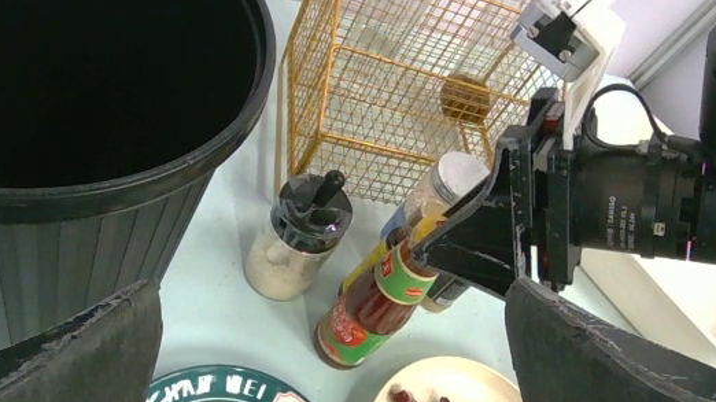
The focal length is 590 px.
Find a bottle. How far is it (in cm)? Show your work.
Pixel: (372, 310)
Endpoints: (366, 270), (409, 319)
Size in pixels = √((409 - 366)² + (319 - 270)²) = 65 px
True size ≈ 4.9 cm
Depth = focal length · true size / size in pixels = 590 · 4.9 / 65 = 44.5 cm
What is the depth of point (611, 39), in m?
0.272
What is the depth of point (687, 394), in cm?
7.6
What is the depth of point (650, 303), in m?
0.644
